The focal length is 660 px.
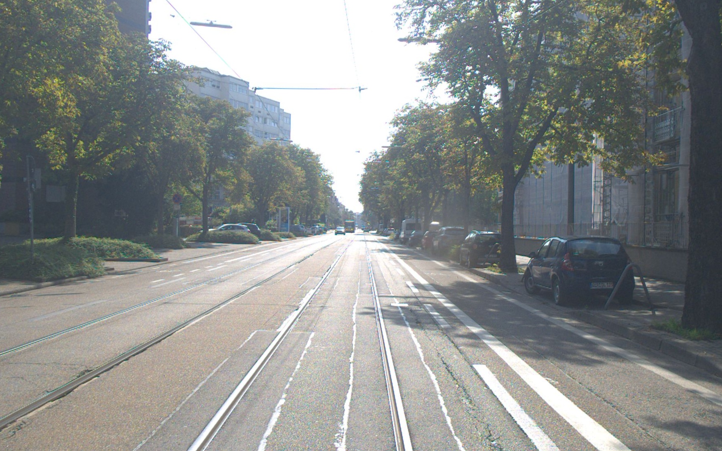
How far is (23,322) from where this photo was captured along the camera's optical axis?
10559mm

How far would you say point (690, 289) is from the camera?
1002cm

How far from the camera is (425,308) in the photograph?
12881 mm

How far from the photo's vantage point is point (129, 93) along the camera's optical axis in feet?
86.2

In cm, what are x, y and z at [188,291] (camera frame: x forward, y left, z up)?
(1594, 412, -150)

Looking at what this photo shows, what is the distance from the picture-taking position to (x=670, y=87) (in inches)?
489

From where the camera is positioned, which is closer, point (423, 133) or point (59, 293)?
point (59, 293)

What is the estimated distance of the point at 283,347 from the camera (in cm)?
856

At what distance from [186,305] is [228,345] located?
4.55 m

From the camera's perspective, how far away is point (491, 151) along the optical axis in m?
24.7

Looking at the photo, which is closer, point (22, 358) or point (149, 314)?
point (22, 358)

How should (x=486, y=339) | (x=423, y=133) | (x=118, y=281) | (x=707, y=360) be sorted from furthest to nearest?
(x=423, y=133)
(x=118, y=281)
(x=486, y=339)
(x=707, y=360)

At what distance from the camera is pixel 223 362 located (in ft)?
24.5

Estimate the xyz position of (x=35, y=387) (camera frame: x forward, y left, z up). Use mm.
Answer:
(6272, 3047, -1445)

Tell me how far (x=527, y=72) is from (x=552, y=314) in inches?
392

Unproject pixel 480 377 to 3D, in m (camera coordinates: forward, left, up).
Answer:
(6.88, -1.25, -1.50)

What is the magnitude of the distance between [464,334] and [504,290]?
9.10 m

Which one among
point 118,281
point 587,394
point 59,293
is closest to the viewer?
point 587,394

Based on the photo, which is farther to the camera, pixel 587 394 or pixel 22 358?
pixel 22 358

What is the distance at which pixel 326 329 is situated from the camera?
10046mm

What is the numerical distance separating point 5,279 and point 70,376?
12689 millimetres

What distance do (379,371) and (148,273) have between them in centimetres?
1657

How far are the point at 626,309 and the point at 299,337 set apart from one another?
24.2 feet
